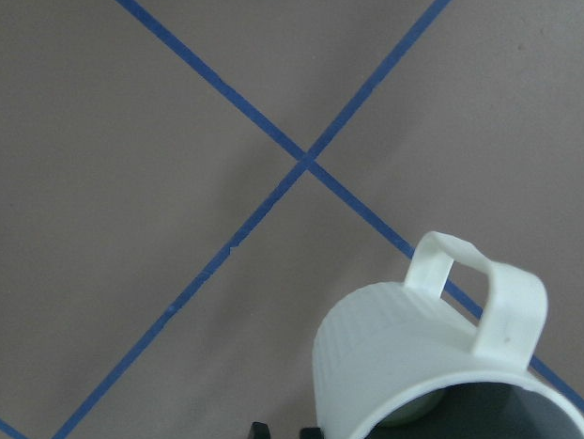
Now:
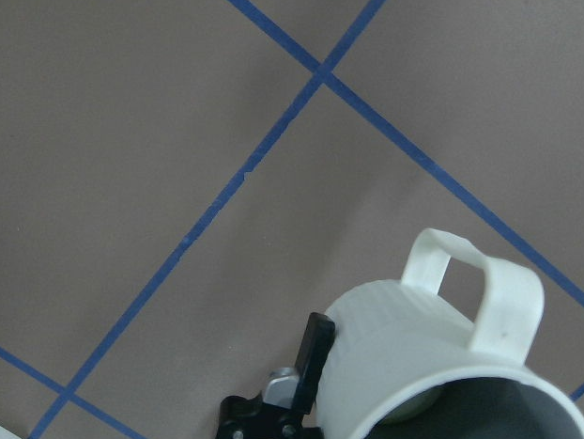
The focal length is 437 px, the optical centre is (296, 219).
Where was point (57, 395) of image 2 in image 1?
out of view
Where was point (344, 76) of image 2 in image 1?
[326, 164]
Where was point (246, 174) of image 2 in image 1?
[231, 248]
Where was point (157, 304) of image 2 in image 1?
[139, 369]
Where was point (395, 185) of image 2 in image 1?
[372, 264]
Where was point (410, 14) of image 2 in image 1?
[388, 113]
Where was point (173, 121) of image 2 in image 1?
[165, 198]
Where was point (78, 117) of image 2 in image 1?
[76, 190]
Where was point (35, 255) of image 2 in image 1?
[23, 317]
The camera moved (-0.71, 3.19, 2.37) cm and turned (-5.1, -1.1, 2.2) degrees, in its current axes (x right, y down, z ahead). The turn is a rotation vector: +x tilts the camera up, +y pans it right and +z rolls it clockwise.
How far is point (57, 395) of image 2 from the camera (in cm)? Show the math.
In image 1: out of view, so can't triangulate
Depth by eye ~ 43.3 cm
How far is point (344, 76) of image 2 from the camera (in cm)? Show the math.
In image 1: (326, 164)
Lens distortion: small
With the camera's turn undone = (326, 164) rotated by (5.1, 1.1, -2.2) degrees = (332, 123)
Shift in y = 123 - 76 = 47 px
Pixels from centre = 123 - 219 = -96 px
Depth = (focal length * move down - pixels from centre * move ahead) / shift = (437 * 3.19 - (-96) * 2.37) / 47 = (1394.03 - (-227.52)) / 47 = 1621.55 / 47 = 34.5 cm
